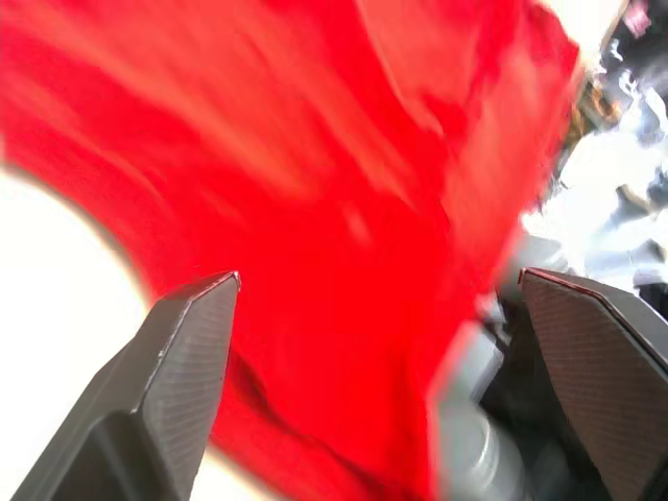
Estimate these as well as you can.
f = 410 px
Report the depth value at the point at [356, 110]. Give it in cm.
23.7 centimetres
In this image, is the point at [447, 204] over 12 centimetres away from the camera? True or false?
True
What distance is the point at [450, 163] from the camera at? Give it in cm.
24.9 centimetres
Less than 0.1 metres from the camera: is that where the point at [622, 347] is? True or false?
True
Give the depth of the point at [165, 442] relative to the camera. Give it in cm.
6.3 centimetres
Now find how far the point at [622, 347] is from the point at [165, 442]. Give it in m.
0.075 metres
